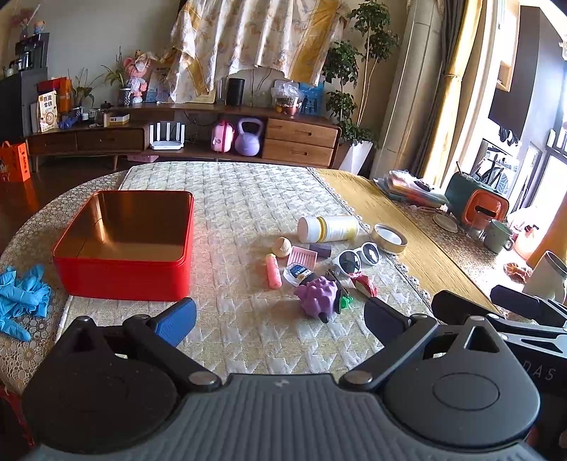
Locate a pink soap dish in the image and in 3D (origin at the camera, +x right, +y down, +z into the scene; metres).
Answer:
(301,256), at (0.034, 0.032, 0.425)

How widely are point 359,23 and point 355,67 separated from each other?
1.205ft

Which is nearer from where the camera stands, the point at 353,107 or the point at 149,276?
the point at 149,276

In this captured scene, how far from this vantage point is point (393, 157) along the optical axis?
1.85 metres

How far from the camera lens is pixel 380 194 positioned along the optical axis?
2.403 feet

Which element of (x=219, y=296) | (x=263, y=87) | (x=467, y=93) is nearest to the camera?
(x=219, y=296)

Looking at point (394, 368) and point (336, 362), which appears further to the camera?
point (336, 362)

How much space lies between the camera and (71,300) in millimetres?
260

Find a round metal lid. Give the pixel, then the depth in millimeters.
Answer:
(389, 238), 490 millimeters

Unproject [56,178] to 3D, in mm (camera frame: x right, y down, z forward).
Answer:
(-1693, -439, 1430)

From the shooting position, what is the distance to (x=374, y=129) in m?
1.91

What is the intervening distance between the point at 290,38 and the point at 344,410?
2046 millimetres

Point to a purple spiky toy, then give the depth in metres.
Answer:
(317,297), 0.305 metres

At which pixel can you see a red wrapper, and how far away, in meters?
(363, 283), 0.368 meters

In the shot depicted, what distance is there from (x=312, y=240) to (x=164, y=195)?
26.0 centimetres

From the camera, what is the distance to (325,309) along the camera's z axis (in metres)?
0.30

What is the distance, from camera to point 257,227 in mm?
478

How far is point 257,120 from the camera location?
5.511 feet

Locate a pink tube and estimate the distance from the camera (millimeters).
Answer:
(274,271), 366 millimeters

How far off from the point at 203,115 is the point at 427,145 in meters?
1.69

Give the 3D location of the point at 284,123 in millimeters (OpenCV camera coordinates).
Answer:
(28, -754, 1674)

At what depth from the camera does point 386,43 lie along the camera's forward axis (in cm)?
143.3
